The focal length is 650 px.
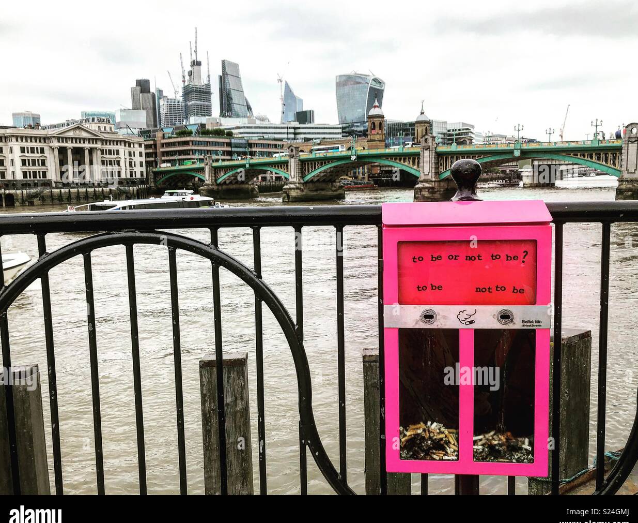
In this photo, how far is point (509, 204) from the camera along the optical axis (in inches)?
71.3

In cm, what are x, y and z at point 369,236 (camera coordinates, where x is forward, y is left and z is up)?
(2457, -191, 94)

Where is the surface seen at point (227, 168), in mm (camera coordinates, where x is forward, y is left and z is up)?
(64701, 9207, 9258)

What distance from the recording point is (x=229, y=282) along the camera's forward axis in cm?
1468

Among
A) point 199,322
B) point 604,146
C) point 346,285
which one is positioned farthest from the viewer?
point 604,146

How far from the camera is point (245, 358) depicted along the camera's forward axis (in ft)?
7.16

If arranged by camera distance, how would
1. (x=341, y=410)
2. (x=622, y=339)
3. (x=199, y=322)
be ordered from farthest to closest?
(x=199, y=322) > (x=622, y=339) > (x=341, y=410)

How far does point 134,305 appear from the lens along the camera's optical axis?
209 centimetres

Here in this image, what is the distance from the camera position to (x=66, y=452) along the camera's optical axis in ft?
18.6

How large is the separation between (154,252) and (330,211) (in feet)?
69.0

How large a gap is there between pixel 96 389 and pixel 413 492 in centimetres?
314

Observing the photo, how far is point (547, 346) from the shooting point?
1.82 m

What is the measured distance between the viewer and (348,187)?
79.3 metres

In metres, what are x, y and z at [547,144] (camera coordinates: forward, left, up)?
(43.09, -15.22, 7.78)

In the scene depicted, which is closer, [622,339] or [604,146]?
[622,339]

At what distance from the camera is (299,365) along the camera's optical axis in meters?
2.01

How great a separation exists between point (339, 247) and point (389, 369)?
0.40 metres

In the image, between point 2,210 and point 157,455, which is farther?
point 2,210

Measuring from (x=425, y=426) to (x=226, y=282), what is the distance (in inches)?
510

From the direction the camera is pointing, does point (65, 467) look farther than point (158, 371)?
No

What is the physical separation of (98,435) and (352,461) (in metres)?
3.38

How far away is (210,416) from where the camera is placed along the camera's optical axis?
86.2 inches

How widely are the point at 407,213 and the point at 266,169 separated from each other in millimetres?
56947
